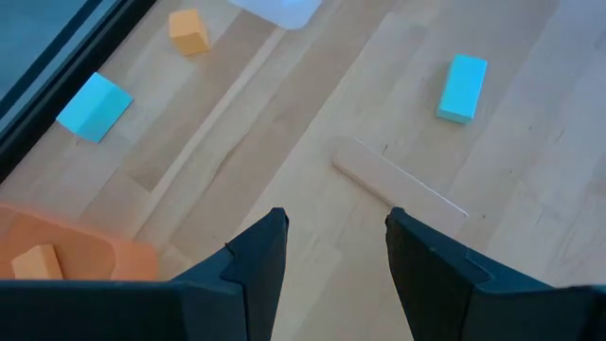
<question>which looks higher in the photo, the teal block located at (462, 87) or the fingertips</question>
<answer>In the photo, the teal block located at (462, 87) appears higher than the fingertips.</answer>
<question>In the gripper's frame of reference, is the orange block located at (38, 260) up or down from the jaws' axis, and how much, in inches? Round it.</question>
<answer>For the arm to point straight at the orange block located at (38, 260), its up/down shift in the tool frame is 4 in down.</answer>
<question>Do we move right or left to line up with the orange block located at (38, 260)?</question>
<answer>Hmm, left.</answer>
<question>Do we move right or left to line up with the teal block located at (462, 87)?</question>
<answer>Hmm, right.</answer>
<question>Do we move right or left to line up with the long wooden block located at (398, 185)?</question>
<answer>Hmm, right.</answer>
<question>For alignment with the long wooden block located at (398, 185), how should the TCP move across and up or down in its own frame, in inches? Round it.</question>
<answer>You'd move 3 in to the right and 2 in down.</answer>
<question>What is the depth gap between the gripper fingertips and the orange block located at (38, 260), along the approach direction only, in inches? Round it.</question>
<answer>Something like 5 in.</answer>
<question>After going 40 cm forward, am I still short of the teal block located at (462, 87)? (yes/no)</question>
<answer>No</answer>
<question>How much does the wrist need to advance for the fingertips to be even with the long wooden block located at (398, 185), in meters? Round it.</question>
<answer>The long wooden block located at (398, 185): 0.16 m.</answer>
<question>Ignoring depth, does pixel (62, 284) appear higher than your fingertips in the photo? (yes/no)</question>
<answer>No.</answer>
